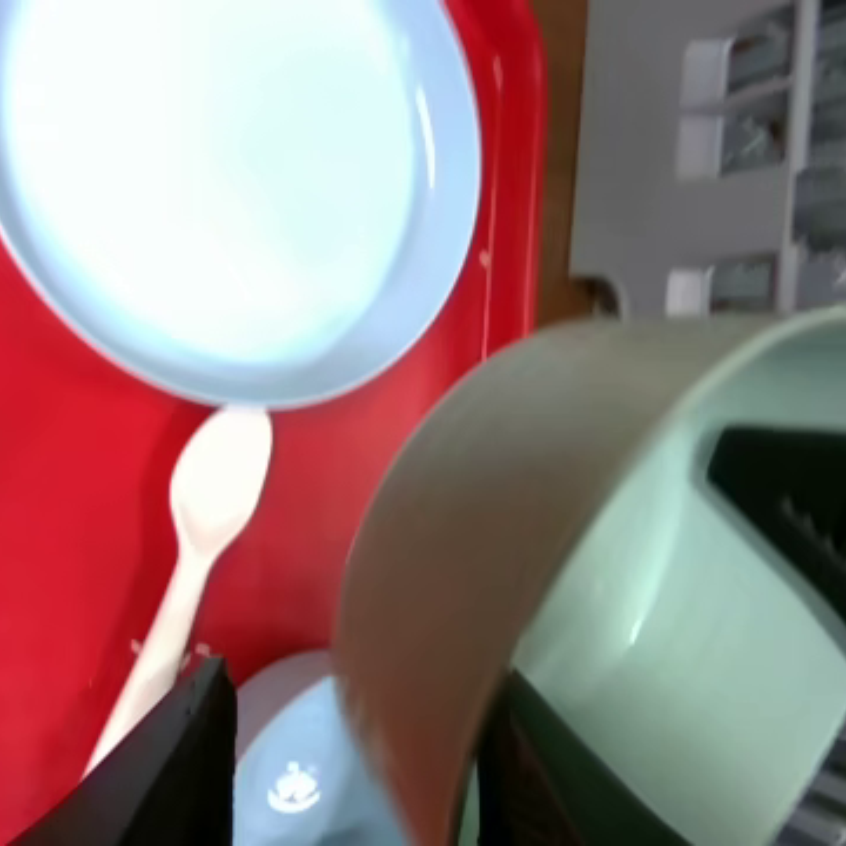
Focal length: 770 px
Query: Straight-line distance, gripper fingertips to the white spoon?
1: 174 millimetres
2: 278 millimetres
Result: 1
